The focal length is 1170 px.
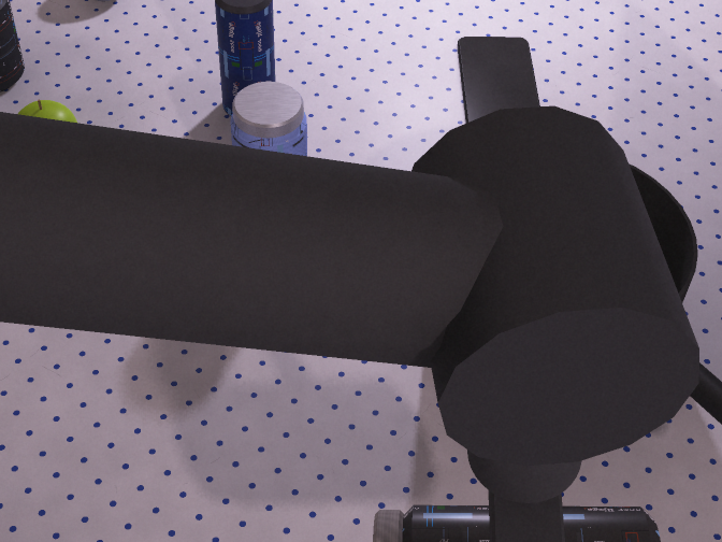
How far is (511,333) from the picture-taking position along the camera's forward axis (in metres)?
0.359

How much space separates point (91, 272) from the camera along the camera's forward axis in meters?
0.350

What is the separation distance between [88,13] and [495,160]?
37.48 inches

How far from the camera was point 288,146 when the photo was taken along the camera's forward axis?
97.9 cm

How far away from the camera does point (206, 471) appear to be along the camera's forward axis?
87.8 cm

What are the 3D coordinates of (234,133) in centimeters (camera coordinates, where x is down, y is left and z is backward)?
(-11.5, 10.6, -98.2)

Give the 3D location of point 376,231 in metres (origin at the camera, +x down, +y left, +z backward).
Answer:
(-0.012, -0.005, -0.370)

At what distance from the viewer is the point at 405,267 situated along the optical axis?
1.217ft

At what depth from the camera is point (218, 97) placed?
3.837 ft

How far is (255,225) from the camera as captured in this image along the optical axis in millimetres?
360

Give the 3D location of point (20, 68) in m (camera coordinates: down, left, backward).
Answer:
(-0.204, 0.342, -1.170)

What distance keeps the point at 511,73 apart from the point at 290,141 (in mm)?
318

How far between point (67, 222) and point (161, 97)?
2.771 feet

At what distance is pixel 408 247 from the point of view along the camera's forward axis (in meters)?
0.372

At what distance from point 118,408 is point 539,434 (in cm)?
57.2

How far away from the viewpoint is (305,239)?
363mm
